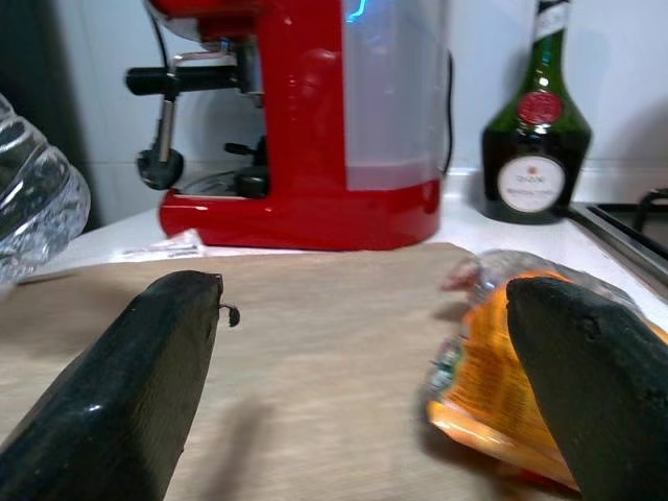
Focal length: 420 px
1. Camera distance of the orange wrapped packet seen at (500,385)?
approx. 0.130 m
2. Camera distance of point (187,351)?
approx. 0.078 m
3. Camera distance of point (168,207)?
approx. 0.376 m
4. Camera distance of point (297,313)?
approx. 0.254 m
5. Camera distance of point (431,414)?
approx. 0.138 m
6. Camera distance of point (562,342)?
approx. 0.079 m
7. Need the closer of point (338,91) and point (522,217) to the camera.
point (338,91)
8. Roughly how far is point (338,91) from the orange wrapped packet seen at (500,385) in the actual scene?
approx. 0.251 m
